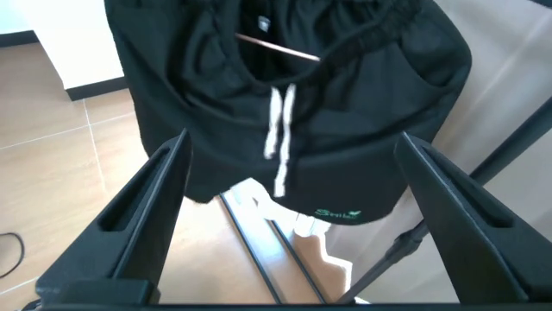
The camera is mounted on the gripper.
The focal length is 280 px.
Q1. Work out how far the surface at 38,170 is from the camera's viewpoint. Report lengths in centimetres.
A1. 143 centimeters

Q2. Straight-line distance, the surface at 38,170 to the surface at 71,216 (centimetres)?
A2. 37 centimeters

Q3. what's the real distance the surface at 235,282 to the surface at 106,91
Report lengths in centimetres.
A3. 157 centimeters

Q4. If you stretched a string from the surface at 435,161 straight to the surface at 19,209, how long would it be (centimetres)?
A4. 174 centimeters

Q5. Is the surface at 435,161 at a shallower depth than the surface at 19,209?
A5. yes

